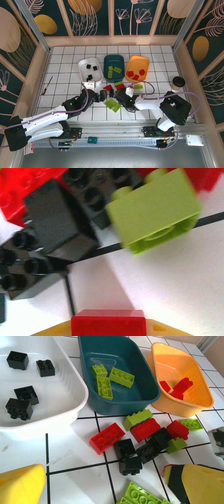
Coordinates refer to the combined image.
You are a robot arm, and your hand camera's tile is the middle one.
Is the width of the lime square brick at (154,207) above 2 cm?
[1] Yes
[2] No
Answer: 1
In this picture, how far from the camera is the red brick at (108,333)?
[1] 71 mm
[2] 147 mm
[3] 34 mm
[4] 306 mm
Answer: 1
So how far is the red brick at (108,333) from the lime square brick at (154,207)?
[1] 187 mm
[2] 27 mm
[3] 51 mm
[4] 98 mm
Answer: 3
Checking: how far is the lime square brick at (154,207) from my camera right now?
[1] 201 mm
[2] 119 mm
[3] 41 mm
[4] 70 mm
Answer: 4
